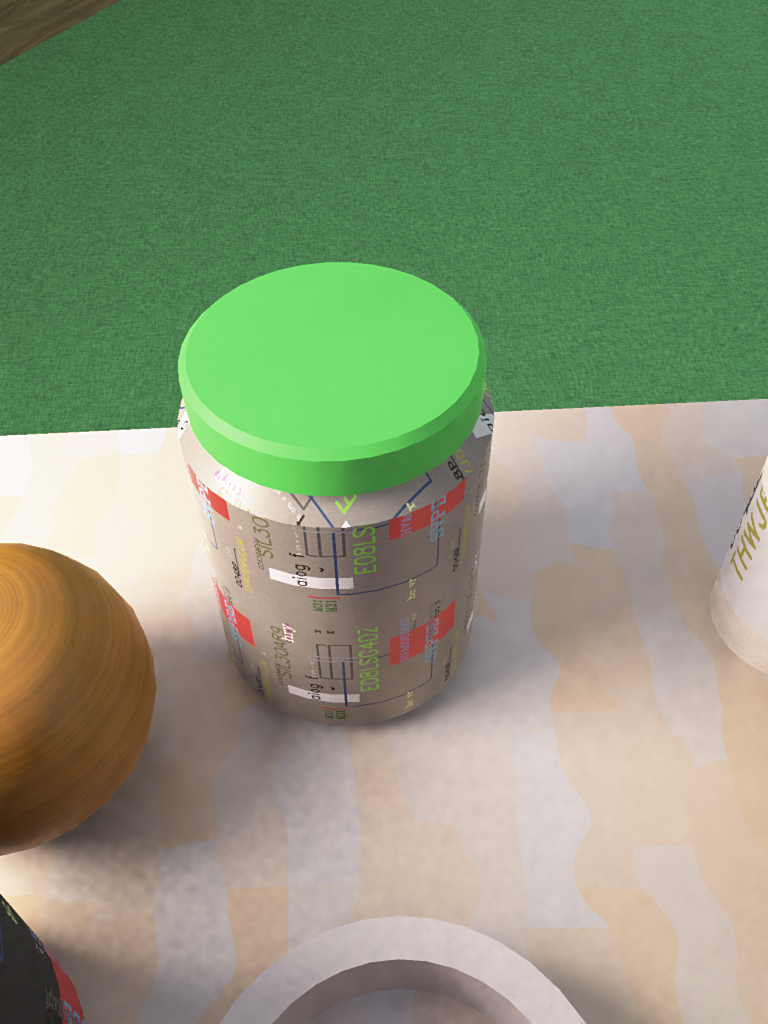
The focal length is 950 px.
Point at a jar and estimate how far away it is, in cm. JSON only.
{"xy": [339, 484], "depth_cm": 20.7}
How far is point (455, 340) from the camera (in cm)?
22.6
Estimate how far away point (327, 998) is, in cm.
22.8
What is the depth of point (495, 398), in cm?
172.4
